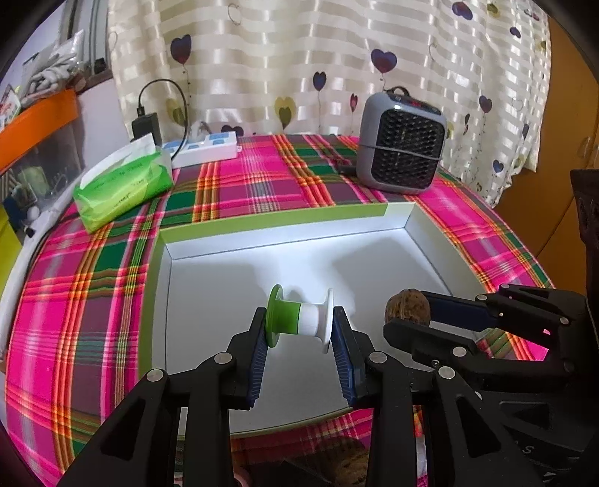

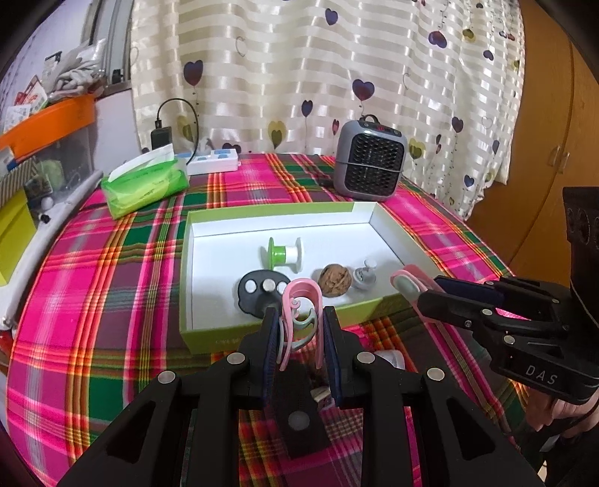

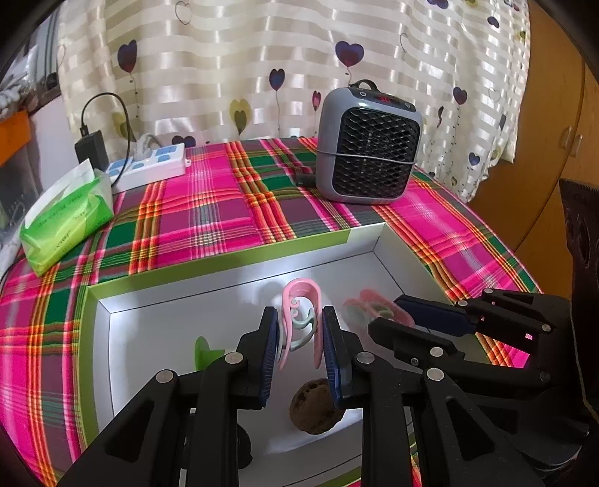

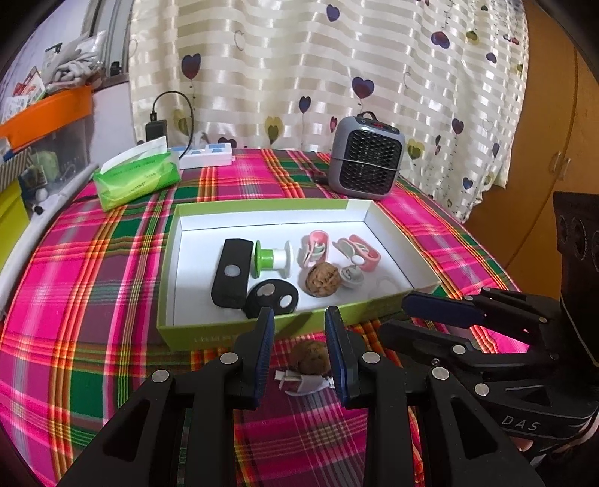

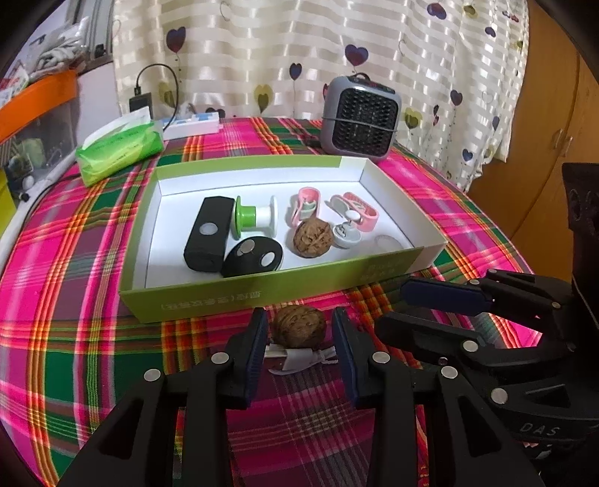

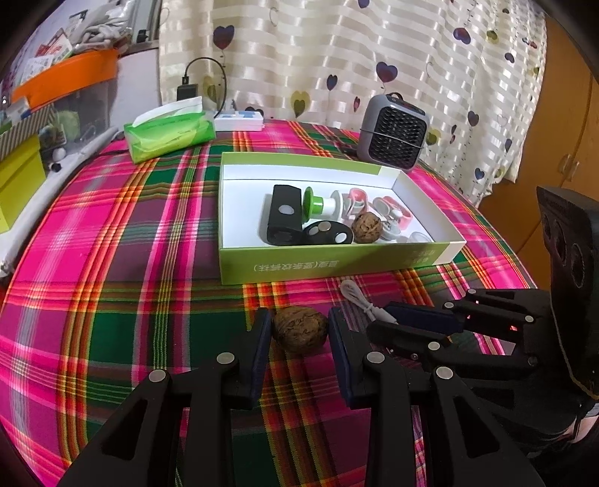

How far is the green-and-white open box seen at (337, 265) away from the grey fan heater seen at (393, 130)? 29.1 cm
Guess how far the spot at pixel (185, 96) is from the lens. 31.5 cm
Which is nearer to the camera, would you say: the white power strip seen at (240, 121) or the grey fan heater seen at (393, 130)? The grey fan heater
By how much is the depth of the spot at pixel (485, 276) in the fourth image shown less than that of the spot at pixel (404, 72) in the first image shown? 9.7 cm
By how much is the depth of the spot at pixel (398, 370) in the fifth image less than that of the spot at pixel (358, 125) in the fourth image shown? 22.8 cm
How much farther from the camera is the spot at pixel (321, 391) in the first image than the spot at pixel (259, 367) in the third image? 4.6 cm
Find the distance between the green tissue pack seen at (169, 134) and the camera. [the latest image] 26.3 cm
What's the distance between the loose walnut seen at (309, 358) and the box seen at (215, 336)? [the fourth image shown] 6.3 cm
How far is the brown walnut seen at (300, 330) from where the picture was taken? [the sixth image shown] 10.8 cm
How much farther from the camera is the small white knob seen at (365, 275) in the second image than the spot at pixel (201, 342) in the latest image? 9.1 cm
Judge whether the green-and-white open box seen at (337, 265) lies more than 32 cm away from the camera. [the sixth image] No
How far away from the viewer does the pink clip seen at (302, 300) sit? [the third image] 12.7 cm
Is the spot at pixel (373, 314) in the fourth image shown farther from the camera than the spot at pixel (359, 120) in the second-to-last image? No
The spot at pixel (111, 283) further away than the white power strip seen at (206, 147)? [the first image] No
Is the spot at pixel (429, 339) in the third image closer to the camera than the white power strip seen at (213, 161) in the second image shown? Yes
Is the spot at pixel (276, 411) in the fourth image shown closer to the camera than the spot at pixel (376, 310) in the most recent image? Yes
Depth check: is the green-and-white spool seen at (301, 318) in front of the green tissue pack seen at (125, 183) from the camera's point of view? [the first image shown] Yes
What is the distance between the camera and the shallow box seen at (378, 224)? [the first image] 21.9 cm
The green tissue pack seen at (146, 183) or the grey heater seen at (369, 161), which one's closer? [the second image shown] The green tissue pack
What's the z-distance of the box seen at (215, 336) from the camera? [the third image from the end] 13.6 cm
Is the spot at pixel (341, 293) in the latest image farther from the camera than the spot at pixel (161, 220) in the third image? No
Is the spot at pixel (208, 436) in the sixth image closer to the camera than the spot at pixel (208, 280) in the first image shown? Yes
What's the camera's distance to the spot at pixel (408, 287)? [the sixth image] 18.9 cm
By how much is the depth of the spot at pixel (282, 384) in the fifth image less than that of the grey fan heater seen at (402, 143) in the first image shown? 12.5 cm
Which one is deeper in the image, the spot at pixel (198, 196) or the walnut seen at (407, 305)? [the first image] The spot at pixel (198, 196)
